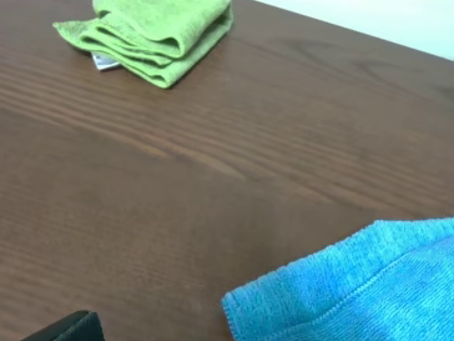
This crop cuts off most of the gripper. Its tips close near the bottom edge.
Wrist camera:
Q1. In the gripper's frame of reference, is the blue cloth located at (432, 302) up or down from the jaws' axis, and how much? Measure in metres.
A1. down by 0.094 metres

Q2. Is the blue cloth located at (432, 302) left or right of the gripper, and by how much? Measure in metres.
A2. right by 0.088 metres

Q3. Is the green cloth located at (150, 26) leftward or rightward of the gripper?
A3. left

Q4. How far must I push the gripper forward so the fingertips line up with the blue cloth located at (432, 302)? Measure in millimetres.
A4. 117 millimetres

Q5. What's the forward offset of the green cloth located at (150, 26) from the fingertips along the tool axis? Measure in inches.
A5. 13.4 inches

